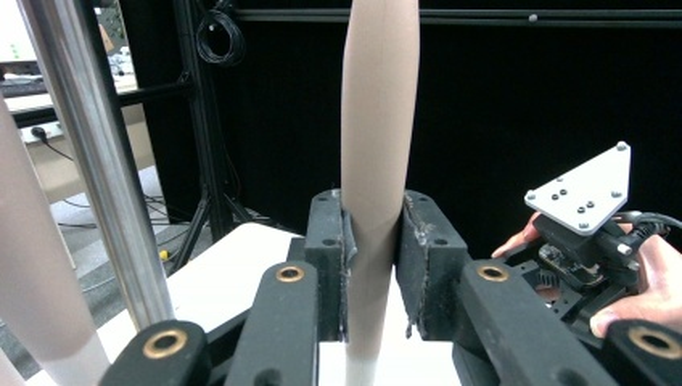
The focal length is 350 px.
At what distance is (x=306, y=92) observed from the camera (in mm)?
1229

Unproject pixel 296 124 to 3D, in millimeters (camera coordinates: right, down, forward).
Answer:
(-163, -257, 1301)

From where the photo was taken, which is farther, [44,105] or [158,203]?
[158,203]

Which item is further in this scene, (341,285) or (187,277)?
(187,277)

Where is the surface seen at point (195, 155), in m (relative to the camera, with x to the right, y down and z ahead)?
(-0.607, -0.161, 1.458)

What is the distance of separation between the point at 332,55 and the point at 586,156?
796 mm

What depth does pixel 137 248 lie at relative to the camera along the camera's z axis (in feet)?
0.455

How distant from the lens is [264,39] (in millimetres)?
1214

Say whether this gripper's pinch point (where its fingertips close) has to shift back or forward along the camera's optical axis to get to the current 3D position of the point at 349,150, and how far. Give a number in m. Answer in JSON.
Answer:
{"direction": "back", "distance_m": 0.025}

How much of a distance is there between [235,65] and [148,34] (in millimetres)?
295

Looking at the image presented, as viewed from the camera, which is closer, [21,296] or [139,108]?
[21,296]

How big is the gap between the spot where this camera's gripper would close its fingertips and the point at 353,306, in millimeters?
31

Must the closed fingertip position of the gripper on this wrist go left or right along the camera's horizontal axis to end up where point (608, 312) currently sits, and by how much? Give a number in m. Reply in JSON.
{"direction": "right", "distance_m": 0.168}

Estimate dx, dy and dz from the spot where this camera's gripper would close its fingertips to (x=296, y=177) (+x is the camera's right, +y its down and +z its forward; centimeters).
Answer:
(-18.5, -7.1, 129.5)

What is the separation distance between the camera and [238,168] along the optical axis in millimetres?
1539

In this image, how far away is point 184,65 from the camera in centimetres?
127.3

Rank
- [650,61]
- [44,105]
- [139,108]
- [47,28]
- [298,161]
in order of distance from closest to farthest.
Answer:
[47,28], [650,61], [44,105], [298,161], [139,108]

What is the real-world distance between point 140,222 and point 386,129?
106 millimetres

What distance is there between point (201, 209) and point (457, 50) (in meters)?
1.171

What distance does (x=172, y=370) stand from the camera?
0.166ft

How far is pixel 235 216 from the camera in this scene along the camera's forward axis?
161.9 centimetres

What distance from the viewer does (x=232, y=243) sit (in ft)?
2.107

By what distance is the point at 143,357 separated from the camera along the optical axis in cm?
5.3

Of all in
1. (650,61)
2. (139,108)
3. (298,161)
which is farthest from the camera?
(139,108)

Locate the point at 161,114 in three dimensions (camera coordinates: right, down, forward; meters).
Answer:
(-0.686, -0.302, 1.334)

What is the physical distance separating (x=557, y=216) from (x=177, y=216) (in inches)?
63.24

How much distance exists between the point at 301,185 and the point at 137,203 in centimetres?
128.3
